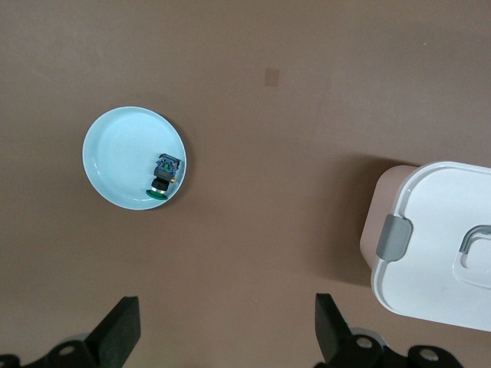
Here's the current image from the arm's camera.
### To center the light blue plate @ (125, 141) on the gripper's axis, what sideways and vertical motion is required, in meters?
left: 0.211 and up: 0.112

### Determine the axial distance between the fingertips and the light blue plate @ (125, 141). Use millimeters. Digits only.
380

